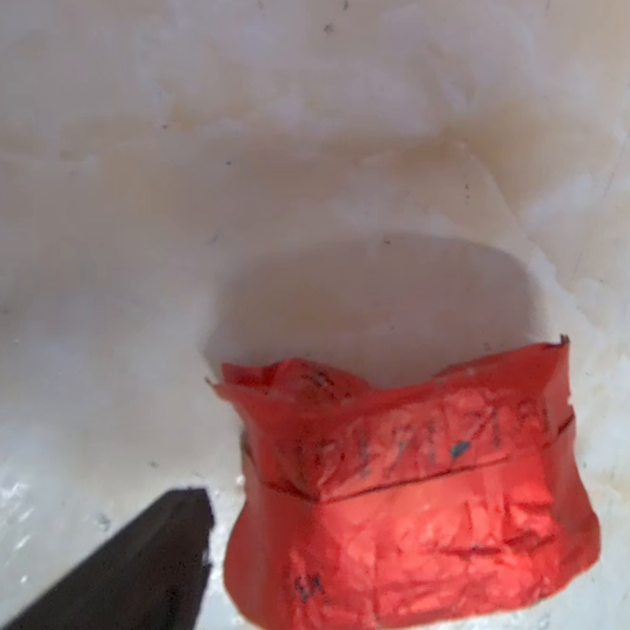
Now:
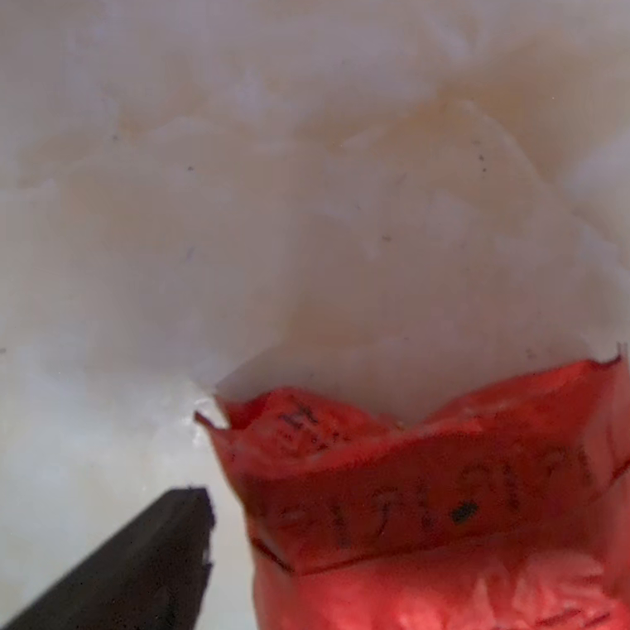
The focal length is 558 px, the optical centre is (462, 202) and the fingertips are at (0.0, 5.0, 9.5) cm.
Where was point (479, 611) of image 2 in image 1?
[462, 533]
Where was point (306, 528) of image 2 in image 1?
[334, 461]
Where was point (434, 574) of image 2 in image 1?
[431, 501]
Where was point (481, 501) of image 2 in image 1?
[473, 440]
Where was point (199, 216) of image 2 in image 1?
[232, 204]
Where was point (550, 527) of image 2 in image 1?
[519, 463]
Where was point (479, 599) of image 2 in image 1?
[463, 523]
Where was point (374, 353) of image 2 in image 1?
[365, 338]
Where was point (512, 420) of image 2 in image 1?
[500, 377]
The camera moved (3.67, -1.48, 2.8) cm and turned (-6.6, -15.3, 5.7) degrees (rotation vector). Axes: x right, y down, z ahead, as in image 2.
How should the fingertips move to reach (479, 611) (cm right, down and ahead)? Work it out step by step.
Same point in image 1: (462, 533)
Lens distortion: small
With the camera's turn undone = (462, 533) rotated by (6.6, 15.3, -5.7) degrees = (640, 454)
Parallax in x = 640 − 479 = 161 px
Pixels from centre = 640 − 462 = 178 px
Depth = (focal length × move right − pixels from centre × move ahead) / parallax = (558 × 3.67 − 178 × 2.8) / 161 = (2047.86 − 498.4) / 161 = 1549.46 / 161 = 9.6 cm
Right of the camera ≈ 0.3 cm
Down from the camera ≈ 6.6 cm
From the fingertips = (right, down, depth) − fingertips = (0.3, 6.6, 9.6) − (0.0, 5.0, 9.5) = (0.3, 1.6, 0.1) cm
Between the fingers? maybe
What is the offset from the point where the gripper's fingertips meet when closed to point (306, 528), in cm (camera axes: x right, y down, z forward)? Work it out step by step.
Same point in image 1: (334, 461)
Lens distortion: small
With the camera's turn undone = (334, 461) rotated by (6.6, 15.3, -5.7) degrees = (509, 386)
Parallax in x = 509 − 306 = 203 px
Pixels from centre = 509 − 462 = 47 px
Depth = (focal length × move right − pixels from centre × move ahead) / parallax = (558 × 3.67 − 47 × 2.8) / 203 = (2047.86 − 131.6) / 203 = 1916.26 / 203 = 9.4 cm
Right of the camera ≈ -2.6 cm
Down from the camera ≈ 5.2 cm
From the fingertips = (right, down, depth) − fingertips = (-2.6, 5.2, 9.4) − (0.0, 5.0, 9.5) = (-2.6, 0.2, -0.1) cm
Between the fingers? maybe
